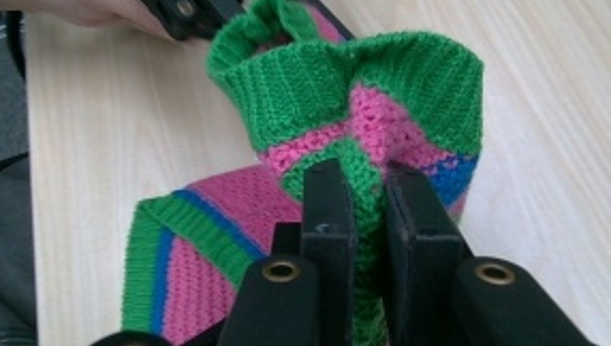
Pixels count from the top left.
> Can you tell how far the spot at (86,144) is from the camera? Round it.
Its depth is about 28cm.
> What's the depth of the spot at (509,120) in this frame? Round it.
Somewhere near 26cm.
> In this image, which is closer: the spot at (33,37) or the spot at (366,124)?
The spot at (366,124) is the nearer one.
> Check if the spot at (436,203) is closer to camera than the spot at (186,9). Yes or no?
yes
